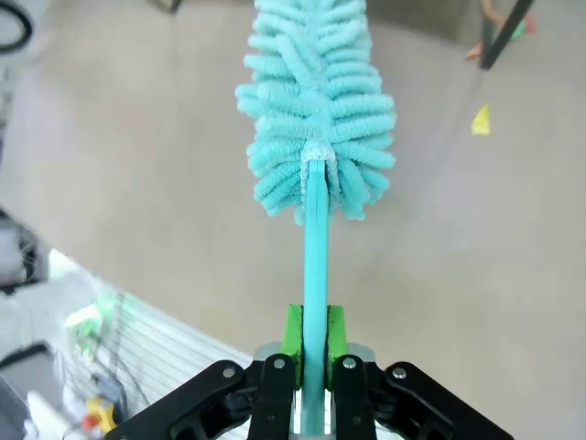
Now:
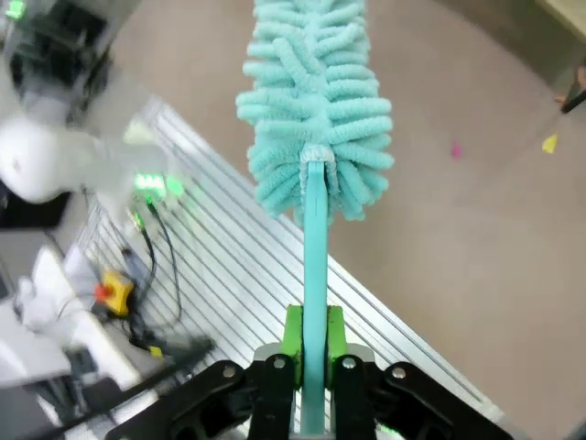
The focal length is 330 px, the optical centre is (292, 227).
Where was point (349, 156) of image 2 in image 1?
moved
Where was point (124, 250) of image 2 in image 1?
[92, 377]
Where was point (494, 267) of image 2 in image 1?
[454, 310]
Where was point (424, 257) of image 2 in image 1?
[360, 330]
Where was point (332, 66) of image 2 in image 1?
moved
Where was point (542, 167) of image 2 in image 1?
[479, 158]
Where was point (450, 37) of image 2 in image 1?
hidden
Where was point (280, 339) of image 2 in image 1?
hidden
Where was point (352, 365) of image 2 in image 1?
on the gripper
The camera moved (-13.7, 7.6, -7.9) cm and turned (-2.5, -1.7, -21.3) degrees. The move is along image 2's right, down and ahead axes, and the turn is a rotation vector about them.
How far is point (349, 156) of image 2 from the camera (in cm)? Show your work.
In image 1: it moved, so can't triangulate
Depth ≈ 13.0 cm
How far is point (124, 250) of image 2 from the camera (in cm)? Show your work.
In image 1: (92, 377)
Lens distortion: too large to triangulate
Depth ≈ 73.0 cm
